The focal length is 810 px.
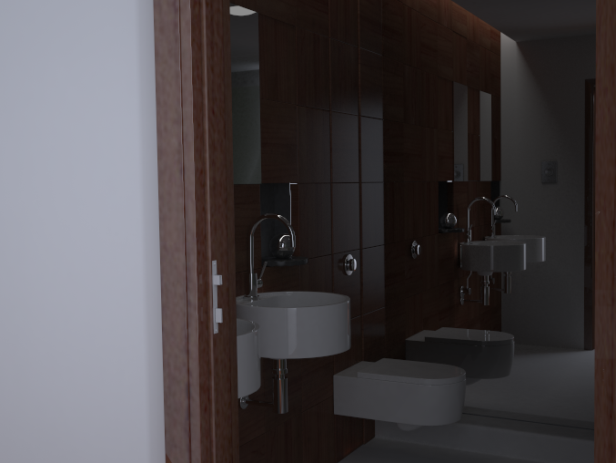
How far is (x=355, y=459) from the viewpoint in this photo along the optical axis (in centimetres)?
374

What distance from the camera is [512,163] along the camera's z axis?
3.85 m

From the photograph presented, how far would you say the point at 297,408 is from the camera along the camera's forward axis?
3337mm

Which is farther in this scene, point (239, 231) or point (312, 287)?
point (312, 287)

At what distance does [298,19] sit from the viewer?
3.31 m

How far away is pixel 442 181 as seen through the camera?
158 inches

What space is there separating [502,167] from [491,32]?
0.63 metres

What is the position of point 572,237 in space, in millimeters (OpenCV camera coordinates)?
(1197, 27, 3755)

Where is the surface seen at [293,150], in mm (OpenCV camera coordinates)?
(-60, -327, 3278)

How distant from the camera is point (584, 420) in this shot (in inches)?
149

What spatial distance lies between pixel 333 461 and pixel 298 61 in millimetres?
1772

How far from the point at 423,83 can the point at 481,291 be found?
1.05 meters

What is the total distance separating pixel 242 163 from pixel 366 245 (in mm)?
1193

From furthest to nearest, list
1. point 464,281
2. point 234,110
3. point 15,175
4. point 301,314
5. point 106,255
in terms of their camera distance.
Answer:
point 464,281
point 234,110
point 301,314
point 15,175
point 106,255

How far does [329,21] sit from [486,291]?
1.48 metres

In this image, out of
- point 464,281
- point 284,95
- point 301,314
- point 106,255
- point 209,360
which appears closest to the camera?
point 209,360

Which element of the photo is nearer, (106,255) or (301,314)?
(106,255)

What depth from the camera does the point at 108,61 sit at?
159cm

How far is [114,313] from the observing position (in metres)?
1.62

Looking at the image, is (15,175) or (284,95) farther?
(284,95)

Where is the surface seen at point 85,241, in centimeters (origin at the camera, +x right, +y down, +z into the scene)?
(-46, 2, 164)

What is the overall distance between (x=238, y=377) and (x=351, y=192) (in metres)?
1.80

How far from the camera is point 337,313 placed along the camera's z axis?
8.82 feet
